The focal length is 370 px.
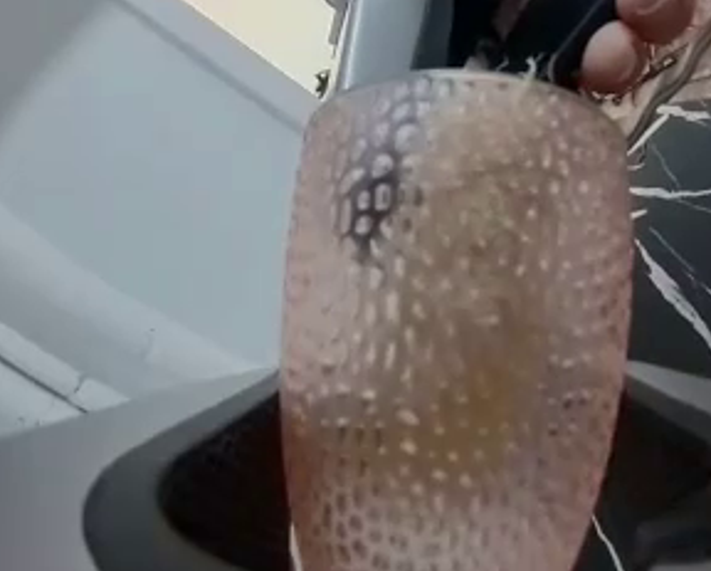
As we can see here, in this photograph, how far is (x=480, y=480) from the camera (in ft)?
0.244

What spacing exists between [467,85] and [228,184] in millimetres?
831

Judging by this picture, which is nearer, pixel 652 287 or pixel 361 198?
pixel 361 198

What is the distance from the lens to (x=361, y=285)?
0.245 ft

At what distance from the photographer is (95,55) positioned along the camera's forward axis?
0.675 meters

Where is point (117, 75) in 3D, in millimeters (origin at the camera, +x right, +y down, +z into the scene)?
(-555, -426, 700)

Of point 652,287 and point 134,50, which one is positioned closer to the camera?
point 652,287

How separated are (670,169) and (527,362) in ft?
1.161

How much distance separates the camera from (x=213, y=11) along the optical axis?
3.636ft

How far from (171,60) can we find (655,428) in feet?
3.287

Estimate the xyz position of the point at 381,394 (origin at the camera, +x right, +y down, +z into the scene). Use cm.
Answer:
(0.5, 2.2, 7.7)

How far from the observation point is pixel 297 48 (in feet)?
4.280

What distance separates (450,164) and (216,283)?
0.793m

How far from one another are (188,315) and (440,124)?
0.791 metres

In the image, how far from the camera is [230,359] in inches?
25.44

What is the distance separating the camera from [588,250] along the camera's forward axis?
2.63 inches

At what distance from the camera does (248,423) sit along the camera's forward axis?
89 mm

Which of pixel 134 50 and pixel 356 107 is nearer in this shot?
pixel 356 107

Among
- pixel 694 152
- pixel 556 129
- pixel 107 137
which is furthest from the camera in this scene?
pixel 107 137

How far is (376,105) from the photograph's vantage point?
0.068 meters

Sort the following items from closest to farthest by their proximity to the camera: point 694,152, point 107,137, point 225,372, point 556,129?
point 556,129, point 694,152, point 225,372, point 107,137

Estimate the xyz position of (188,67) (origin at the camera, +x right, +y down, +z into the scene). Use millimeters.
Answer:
(-414, -480, 764)
